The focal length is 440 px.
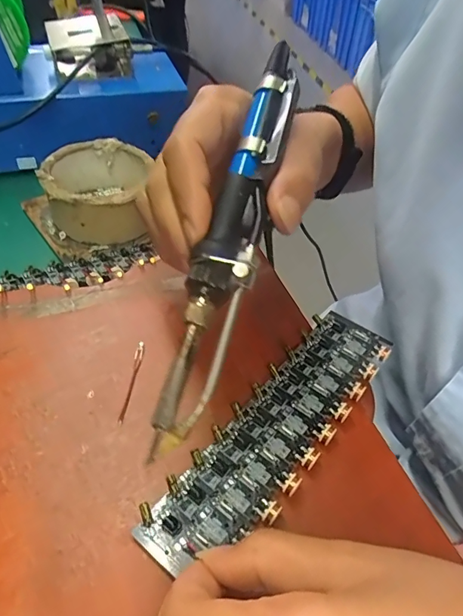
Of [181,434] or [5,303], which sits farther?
[5,303]

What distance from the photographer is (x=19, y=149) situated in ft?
1.256

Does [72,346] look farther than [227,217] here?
Yes

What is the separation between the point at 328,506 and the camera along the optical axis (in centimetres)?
20.4

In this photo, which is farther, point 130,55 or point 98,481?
point 130,55

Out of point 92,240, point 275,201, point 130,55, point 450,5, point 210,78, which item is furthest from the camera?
point 210,78

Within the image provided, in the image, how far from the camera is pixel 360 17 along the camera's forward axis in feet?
6.826

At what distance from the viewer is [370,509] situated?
20.3cm

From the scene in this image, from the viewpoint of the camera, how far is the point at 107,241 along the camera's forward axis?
34.4 centimetres

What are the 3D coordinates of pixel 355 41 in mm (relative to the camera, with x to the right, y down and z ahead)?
(596, -1280, 2132)

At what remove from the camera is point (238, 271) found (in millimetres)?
174

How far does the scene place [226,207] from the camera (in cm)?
19.6

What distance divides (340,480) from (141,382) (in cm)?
11.0

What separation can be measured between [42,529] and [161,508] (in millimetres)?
49

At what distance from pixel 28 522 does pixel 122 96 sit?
335 mm

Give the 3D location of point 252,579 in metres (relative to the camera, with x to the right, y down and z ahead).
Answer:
(0.007, 0.092, 0.150)

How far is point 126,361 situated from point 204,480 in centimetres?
7.8

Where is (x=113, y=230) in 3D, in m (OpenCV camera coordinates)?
(-0.090, -0.059, 0.338)

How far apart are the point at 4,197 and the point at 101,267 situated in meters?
0.139

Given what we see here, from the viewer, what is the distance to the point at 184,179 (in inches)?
7.61

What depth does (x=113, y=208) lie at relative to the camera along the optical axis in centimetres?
32.5

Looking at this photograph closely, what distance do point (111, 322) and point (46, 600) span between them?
0.446ft

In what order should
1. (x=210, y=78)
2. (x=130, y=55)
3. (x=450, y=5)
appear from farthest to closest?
1. (x=210, y=78)
2. (x=130, y=55)
3. (x=450, y=5)
